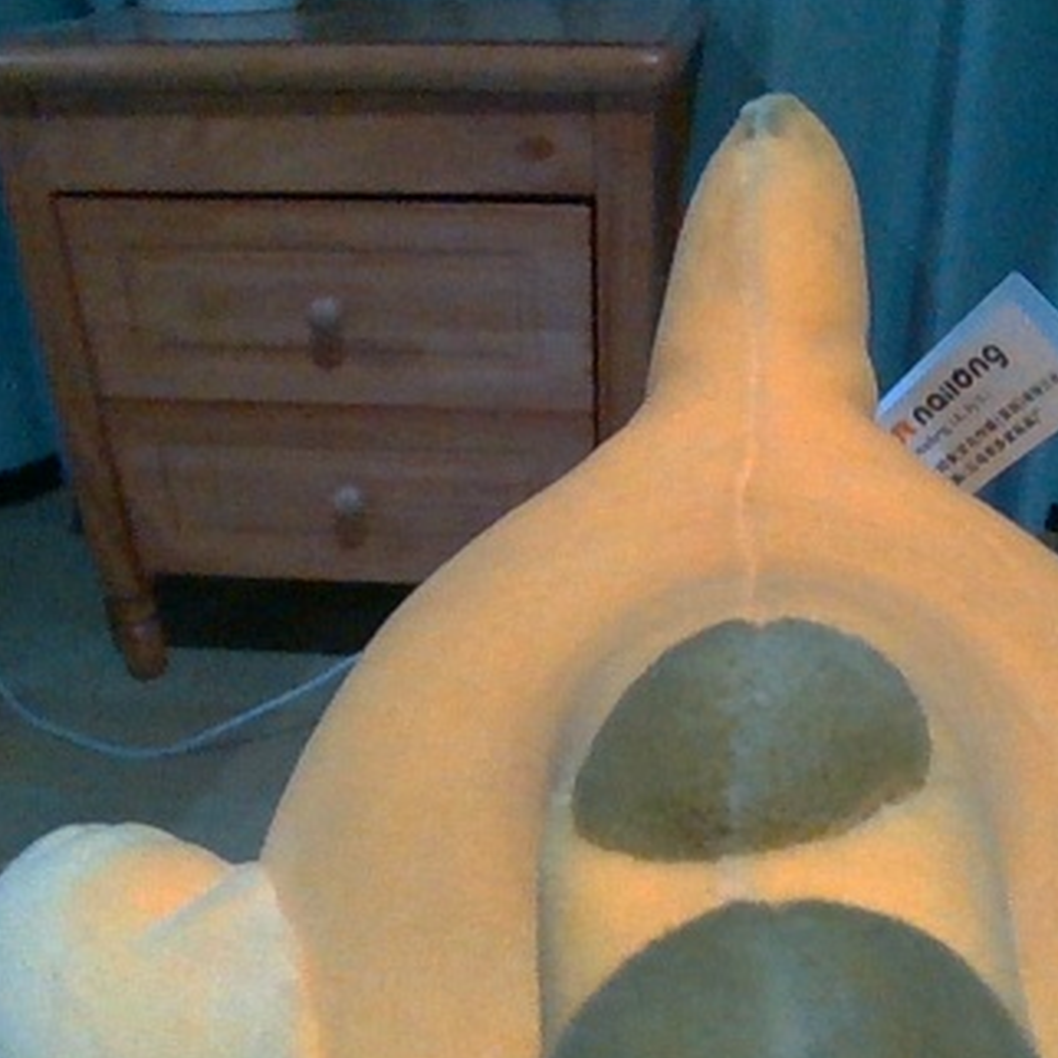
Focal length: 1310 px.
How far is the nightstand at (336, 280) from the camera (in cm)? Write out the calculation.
Actual size ≈ 49.9 cm
Edge pixels: (48, 364), (679, 180)
Size in the image = √((679 − 48)² + (364 − 180)²) = 657 px
Depth = focal length × actual size / size in the image = 1310 × 49.9 / 657 = 99.5 cm
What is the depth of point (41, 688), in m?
1.088
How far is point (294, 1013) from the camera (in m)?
0.127
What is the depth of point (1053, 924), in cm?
11.7
